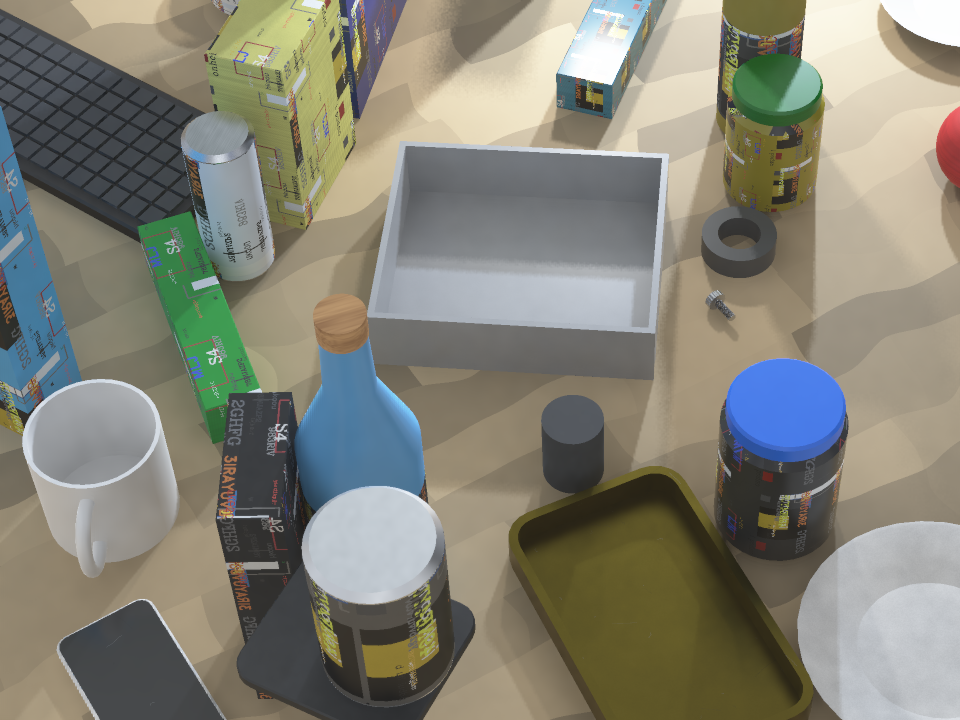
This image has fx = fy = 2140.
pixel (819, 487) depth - 4 ft
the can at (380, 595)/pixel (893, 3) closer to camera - the can at (380, 595)
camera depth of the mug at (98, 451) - 5 ft
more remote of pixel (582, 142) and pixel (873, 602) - pixel (582, 142)
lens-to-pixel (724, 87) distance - 5 ft
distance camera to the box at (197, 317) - 5 ft
